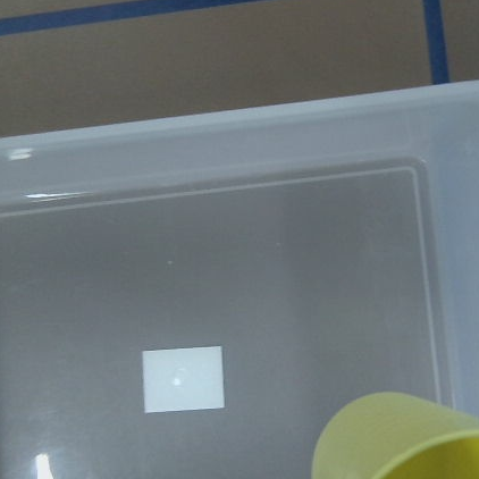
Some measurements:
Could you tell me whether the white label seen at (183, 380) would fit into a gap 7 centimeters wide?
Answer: Yes.
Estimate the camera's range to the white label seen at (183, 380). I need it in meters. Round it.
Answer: 0.30 meters.
